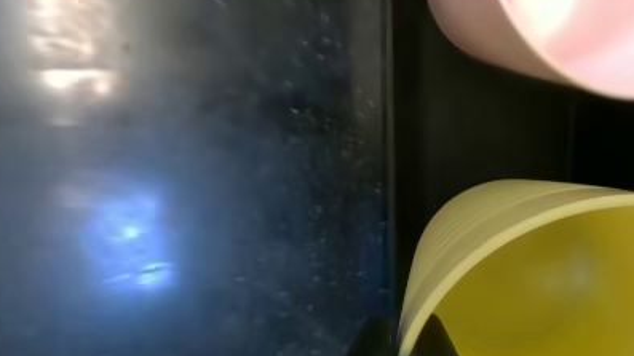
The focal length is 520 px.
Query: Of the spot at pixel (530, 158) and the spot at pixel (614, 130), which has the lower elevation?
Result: The spot at pixel (530, 158).
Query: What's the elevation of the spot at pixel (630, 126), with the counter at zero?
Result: ~28 millimetres.
